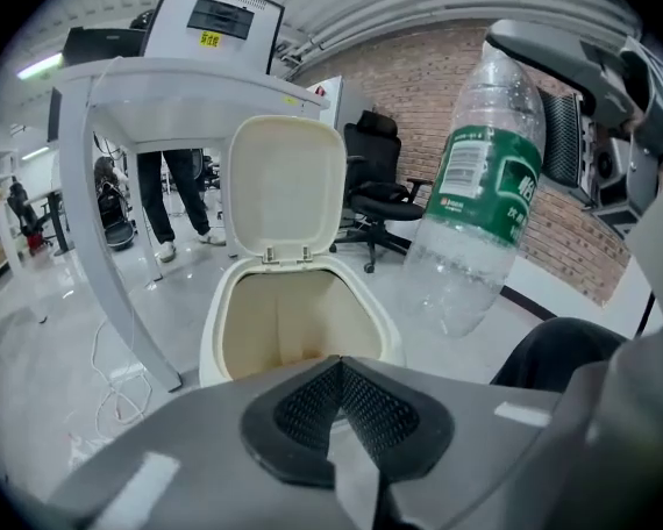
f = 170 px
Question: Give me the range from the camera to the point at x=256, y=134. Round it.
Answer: 22cm

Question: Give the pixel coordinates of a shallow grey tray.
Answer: This photo doesn't show any shallow grey tray.

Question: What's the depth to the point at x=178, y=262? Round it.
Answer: 97cm

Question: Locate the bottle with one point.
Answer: x=479, y=193

